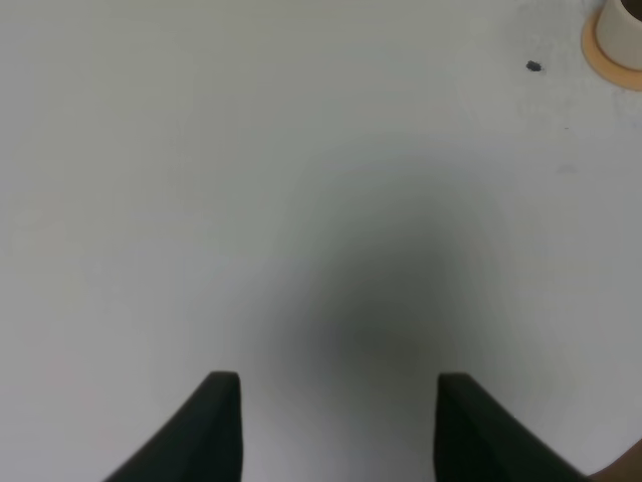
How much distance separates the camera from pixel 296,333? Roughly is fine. 31 centimetres
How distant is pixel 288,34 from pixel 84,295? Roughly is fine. 20 centimetres
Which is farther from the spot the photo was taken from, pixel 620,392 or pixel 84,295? pixel 84,295
